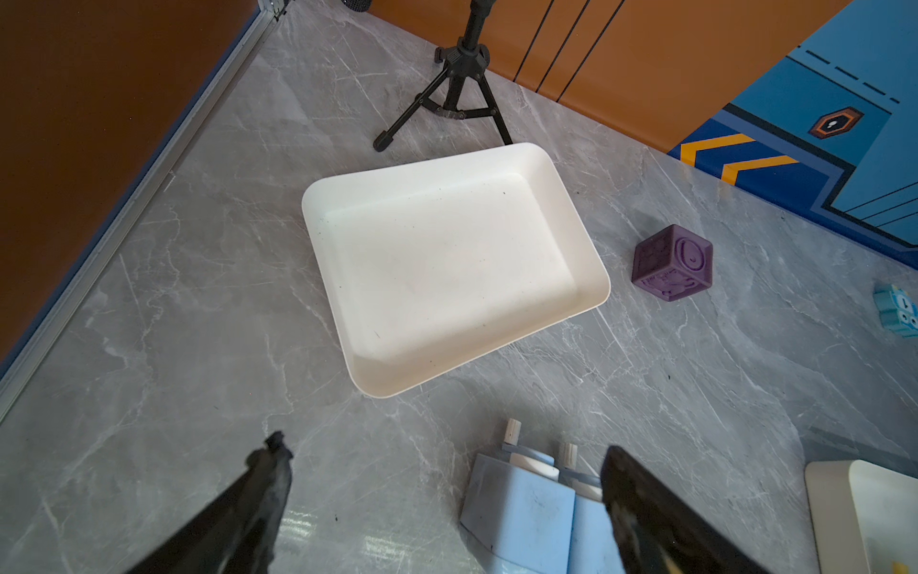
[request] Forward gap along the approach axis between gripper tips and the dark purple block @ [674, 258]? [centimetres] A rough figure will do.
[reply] roughly 26 centimetres
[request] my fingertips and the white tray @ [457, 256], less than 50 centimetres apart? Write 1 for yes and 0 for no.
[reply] 1
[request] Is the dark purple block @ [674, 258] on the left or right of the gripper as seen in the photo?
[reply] right
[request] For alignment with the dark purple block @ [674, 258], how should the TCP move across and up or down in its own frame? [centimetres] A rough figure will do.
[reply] right 25 centimetres; down 5 centimetres
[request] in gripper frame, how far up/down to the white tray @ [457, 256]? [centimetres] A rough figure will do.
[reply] down 4 centimetres
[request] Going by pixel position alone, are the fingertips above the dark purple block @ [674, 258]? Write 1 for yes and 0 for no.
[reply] 0
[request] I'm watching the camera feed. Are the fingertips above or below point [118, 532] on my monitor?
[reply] above
